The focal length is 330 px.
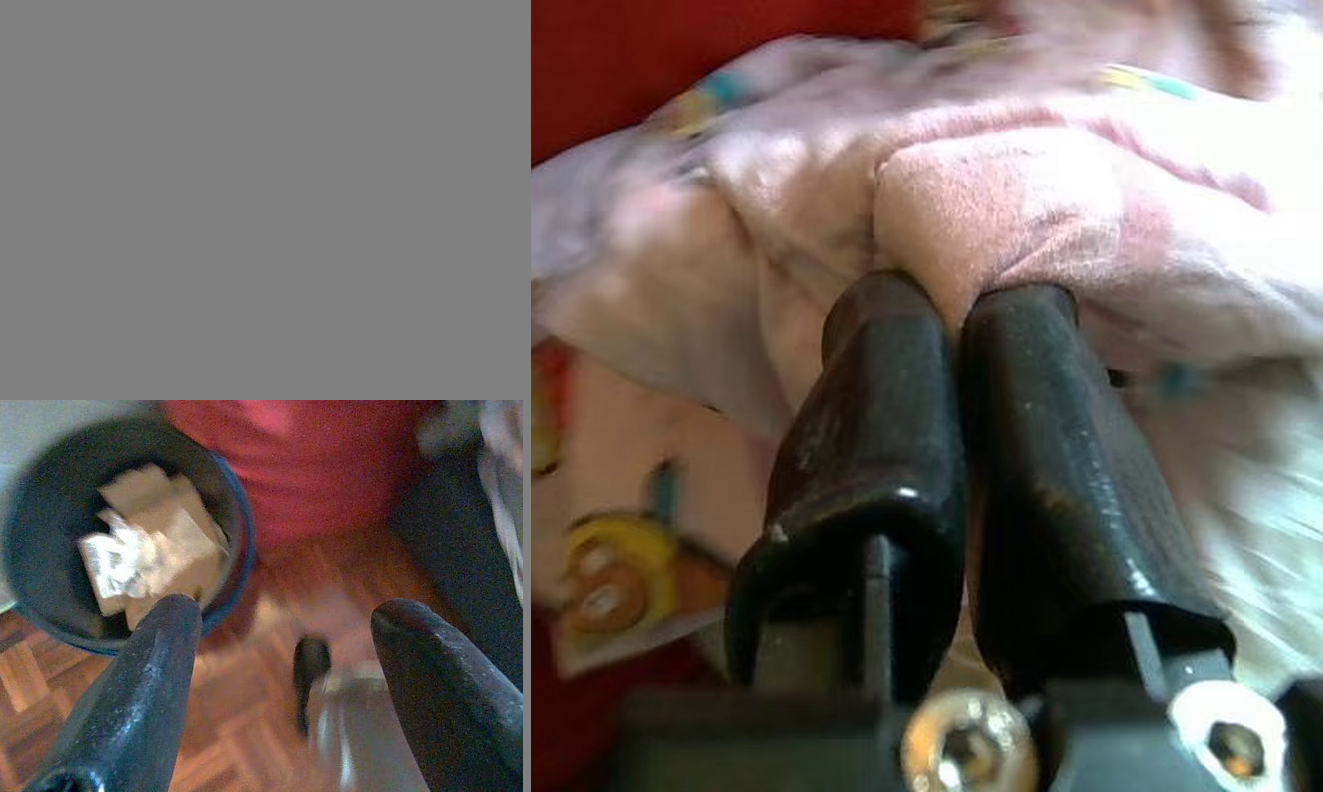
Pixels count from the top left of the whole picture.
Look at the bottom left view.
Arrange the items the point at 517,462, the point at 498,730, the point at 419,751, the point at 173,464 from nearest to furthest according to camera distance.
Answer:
1. the point at 498,730
2. the point at 419,751
3. the point at 517,462
4. the point at 173,464

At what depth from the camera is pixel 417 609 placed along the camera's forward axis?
0.293ft

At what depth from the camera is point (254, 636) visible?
2.145 ft

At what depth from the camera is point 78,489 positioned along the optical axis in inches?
18.97

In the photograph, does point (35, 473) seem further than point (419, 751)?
Yes

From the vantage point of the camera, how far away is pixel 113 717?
0.055 m

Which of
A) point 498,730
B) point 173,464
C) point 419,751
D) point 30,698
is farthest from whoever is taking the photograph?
point 30,698

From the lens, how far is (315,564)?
2.246 ft

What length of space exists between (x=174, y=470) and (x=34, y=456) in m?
0.184

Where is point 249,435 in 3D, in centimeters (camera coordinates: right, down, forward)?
(-1.6, -19.4, 39.0)

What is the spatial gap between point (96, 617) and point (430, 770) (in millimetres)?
525

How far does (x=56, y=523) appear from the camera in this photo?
1.548ft

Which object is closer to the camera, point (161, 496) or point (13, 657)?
point (161, 496)

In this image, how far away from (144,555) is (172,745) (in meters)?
0.499

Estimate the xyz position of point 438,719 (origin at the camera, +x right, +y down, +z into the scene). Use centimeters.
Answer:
(3.7, 2.6, 6.9)

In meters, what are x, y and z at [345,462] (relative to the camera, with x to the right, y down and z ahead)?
(0.123, -0.200, 0.488)

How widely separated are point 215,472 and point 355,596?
1.218 ft

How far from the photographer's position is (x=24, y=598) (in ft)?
1.198

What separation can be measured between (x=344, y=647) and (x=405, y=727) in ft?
1.910

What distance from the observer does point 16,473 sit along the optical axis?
425 millimetres

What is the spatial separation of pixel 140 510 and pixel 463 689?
0.565m

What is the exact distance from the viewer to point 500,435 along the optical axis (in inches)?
14.50

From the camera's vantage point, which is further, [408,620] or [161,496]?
[161,496]
